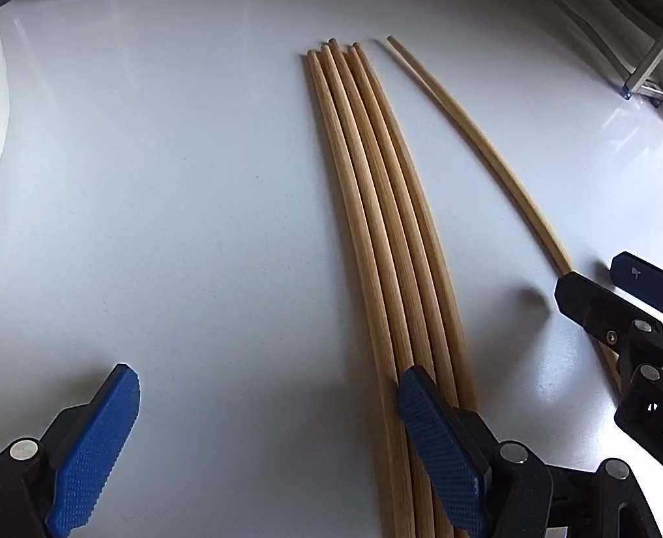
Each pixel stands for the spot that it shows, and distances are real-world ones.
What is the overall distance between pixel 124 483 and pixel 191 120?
14.7 centimetres

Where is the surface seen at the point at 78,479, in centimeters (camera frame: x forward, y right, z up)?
(6.4, -5.2, -4.6)

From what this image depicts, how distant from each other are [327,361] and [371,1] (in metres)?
0.235

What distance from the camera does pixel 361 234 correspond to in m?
0.147

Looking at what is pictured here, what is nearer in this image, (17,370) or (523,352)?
(17,370)

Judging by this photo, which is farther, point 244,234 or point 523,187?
point 523,187

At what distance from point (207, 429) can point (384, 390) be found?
59 millimetres

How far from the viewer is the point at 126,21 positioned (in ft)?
0.603

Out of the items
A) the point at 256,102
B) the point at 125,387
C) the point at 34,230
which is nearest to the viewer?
the point at 125,387

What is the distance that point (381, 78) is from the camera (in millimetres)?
192

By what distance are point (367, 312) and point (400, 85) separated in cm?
12.6

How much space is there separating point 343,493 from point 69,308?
0.372 feet

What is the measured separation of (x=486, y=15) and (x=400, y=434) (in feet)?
0.996

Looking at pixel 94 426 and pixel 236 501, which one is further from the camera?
pixel 236 501

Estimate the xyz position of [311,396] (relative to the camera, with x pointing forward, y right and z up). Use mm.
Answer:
(125, -6, -41)

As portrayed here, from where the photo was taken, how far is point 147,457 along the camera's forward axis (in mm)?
106

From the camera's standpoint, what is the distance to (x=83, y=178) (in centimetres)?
13.9

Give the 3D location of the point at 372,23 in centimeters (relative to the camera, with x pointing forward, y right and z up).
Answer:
(21.5, 3.1, 15.2)

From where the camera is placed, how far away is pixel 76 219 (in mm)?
132

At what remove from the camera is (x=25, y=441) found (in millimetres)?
62

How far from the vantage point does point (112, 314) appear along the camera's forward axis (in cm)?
12.1

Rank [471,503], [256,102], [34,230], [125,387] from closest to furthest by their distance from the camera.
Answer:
[471,503]
[125,387]
[34,230]
[256,102]

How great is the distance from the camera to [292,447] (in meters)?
0.117
